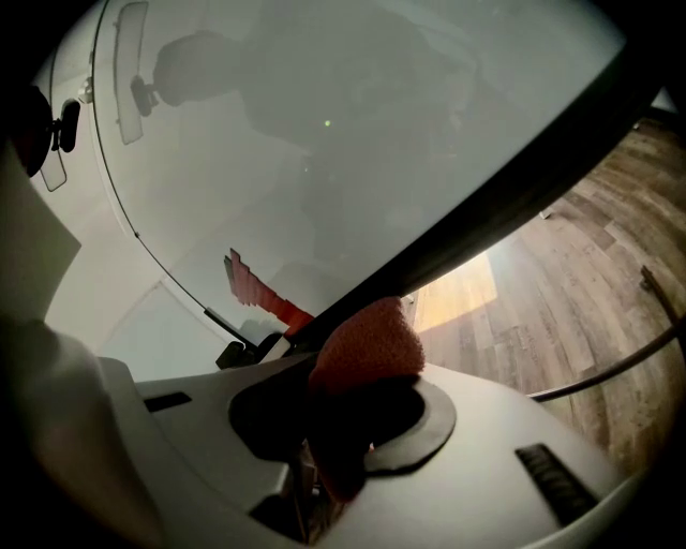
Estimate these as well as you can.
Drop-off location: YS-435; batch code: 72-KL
How long would a straight line from point [250, 211] to the point at [364, 345] be? Roughly is fine.

about 94 millimetres

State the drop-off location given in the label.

YS-435

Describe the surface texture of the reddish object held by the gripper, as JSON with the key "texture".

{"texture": "rough and porous"}

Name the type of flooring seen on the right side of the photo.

wood-look planks

Where along the depth axis is point [301, 316], counting from the camera? Roughly is fine.

about 143 millimetres

How far does the camera sit from the point at [364, 345]? Roughly is fine.

about 75 millimetres

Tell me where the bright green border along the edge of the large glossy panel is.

The border along the edge of the large glossy panel is black, not green.

